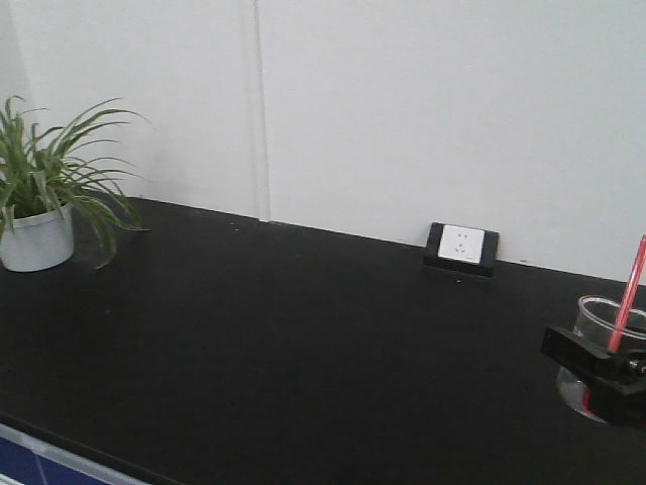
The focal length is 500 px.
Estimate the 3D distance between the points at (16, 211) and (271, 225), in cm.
56.5
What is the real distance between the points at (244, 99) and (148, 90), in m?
0.29
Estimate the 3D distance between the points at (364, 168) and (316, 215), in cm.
18.4
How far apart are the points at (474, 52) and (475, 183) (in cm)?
26.6
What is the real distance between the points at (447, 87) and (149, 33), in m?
0.74
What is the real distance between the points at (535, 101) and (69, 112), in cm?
122.2
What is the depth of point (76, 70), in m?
1.34
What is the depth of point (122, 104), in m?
1.34
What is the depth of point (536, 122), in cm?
98.7
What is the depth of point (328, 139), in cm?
115.5
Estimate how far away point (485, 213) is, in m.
1.09
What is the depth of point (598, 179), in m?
0.99
